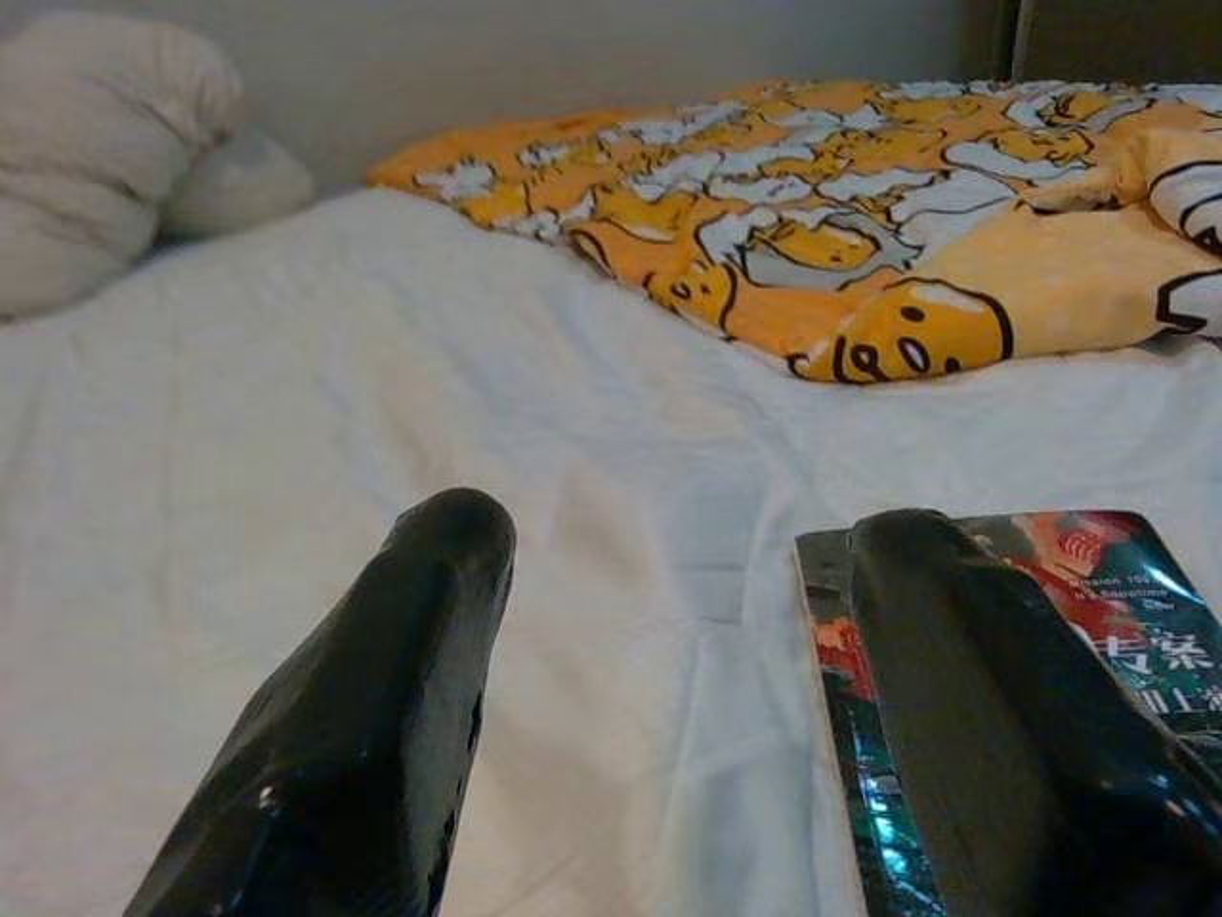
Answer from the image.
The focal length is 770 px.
Report the point-to-point distance between the white sheet located at (222,428) and the book located at (1100,564).
Answer:
Close to 19.9 inches.
The pillow located at (249,182) — real length?
Answer:
around 7.2 inches
quick check: the pillow located at (249,182) or the book closer to cam?
Answer:
It looks like the book is nearer.
